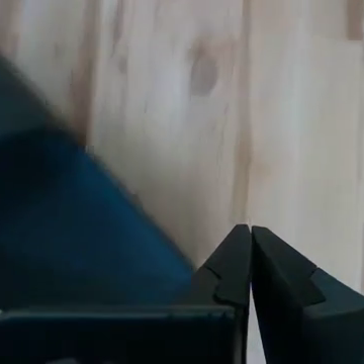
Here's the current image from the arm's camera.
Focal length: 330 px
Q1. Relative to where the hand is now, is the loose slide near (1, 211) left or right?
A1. left

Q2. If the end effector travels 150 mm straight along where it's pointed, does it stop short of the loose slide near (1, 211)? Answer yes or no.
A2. no

